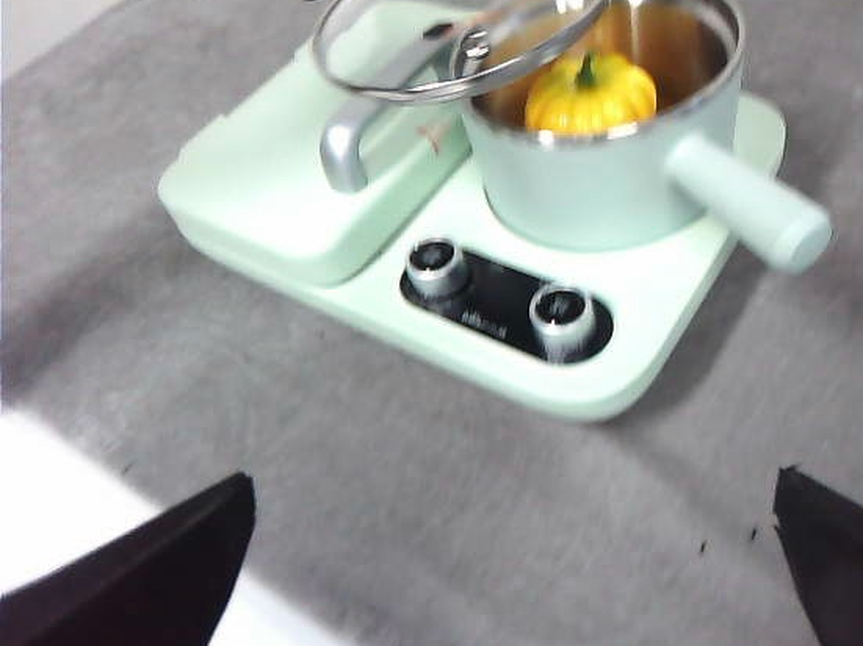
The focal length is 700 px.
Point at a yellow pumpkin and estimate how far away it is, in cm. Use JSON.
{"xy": [589, 93], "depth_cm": 40.8}
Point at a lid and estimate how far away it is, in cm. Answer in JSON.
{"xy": [387, 36], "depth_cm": 51.8}
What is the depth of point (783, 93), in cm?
53.0
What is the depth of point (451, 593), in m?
0.36
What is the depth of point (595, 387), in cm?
35.2
